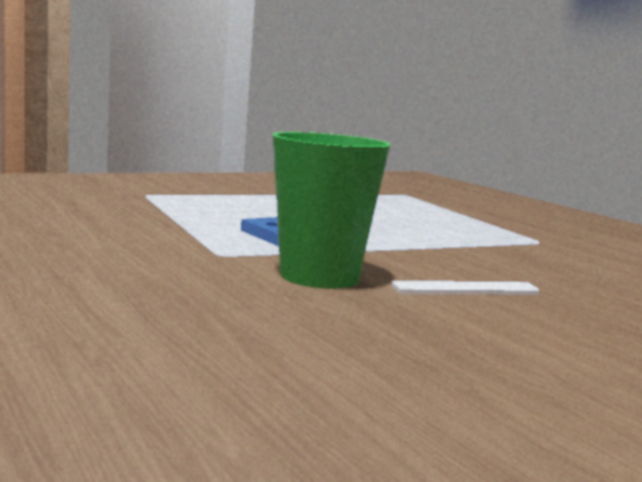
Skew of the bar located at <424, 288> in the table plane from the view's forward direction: 75°
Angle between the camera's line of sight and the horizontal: 13°
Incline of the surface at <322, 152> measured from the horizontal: 83°
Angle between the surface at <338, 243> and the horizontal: 83°
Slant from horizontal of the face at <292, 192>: 83°
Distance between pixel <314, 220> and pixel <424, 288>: 9.4 cm
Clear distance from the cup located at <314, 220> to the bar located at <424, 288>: 2.4 cm
